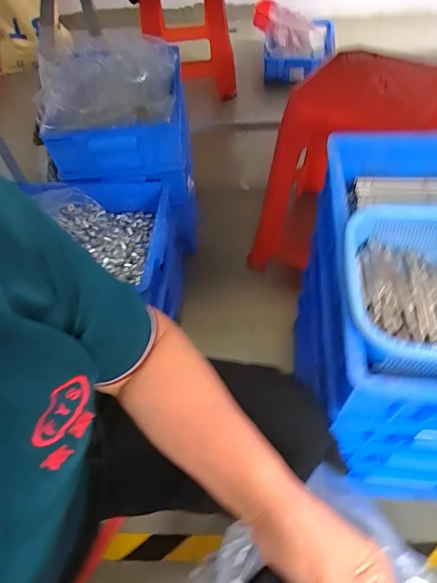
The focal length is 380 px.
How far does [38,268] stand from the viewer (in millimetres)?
227

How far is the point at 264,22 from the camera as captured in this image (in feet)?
5.112

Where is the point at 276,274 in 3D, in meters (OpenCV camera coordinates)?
(0.158, -0.047, 1.028)

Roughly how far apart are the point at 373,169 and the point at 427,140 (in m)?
0.081

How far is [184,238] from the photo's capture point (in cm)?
96.6

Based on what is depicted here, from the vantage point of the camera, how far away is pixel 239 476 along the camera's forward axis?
298 mm

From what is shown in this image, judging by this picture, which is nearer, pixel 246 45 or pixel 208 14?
pixel 208 14

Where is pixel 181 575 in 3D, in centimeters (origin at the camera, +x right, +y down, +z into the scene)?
(-6.5, 50.3, 67.1)

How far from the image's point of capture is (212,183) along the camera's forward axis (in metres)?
1.379

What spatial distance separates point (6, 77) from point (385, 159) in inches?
70.21

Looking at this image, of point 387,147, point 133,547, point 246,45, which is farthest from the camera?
point 246,45

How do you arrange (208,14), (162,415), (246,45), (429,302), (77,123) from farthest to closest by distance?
(246,45) → (208,14) → (77,123) → (429,302) → (162,415)

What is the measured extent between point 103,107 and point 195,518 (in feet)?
2.843

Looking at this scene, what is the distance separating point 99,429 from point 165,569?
450mm

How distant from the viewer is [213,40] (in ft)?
4.663

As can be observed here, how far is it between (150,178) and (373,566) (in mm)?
784

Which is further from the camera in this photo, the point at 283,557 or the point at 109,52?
the point at 109,52

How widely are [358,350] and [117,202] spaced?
700 mm

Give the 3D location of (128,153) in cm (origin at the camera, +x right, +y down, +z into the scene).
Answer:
(-19.6, -30.0, 82.4)

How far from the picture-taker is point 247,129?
1243 mm

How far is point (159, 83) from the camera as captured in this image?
0.880 meters

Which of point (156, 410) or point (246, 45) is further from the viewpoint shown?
point (246, 45)

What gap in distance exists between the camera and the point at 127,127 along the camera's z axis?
2.689ft
